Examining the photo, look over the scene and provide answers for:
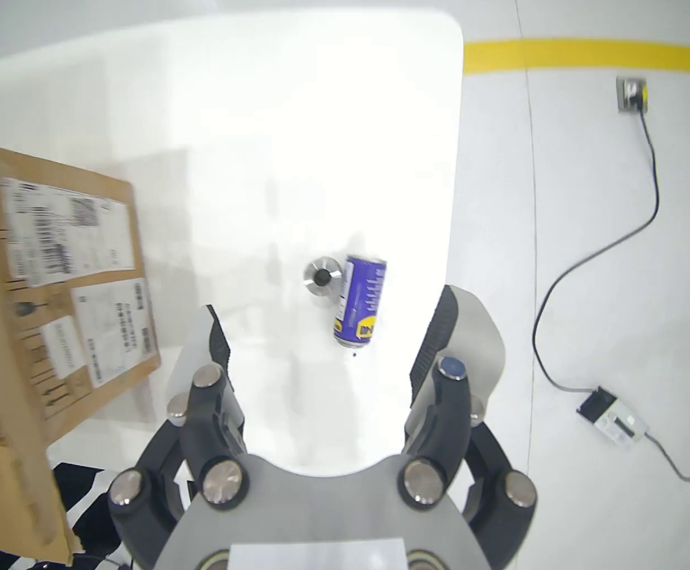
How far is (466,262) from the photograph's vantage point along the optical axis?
0.893 m

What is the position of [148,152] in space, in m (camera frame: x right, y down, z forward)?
(-0.230, -0.153, 0.295)

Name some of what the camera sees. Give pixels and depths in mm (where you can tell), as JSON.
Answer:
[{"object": "cable", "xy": [657, 198]}, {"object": "blue spray can", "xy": [359, 303], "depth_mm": 278}]

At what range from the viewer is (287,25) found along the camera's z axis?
274 mm

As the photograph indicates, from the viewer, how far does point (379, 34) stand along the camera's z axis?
0.905 feet

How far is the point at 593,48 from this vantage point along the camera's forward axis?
80.8 cm

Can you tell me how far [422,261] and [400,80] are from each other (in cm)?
20.0

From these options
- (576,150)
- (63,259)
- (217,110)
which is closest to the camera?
(63,259)

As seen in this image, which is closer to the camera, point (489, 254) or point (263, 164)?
point (263, 164)

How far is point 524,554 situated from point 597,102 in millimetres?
1727

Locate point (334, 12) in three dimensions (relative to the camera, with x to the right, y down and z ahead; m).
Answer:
(-0.012, -0.294, 0.273)

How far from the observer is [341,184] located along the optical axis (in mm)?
302

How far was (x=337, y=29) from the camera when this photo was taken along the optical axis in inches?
10.83

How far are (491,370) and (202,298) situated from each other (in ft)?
1.071

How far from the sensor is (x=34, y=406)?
182mm

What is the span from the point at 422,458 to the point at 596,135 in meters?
1.243

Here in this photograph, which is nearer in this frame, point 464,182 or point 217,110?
point 217,110

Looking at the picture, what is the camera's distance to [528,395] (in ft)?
3.112
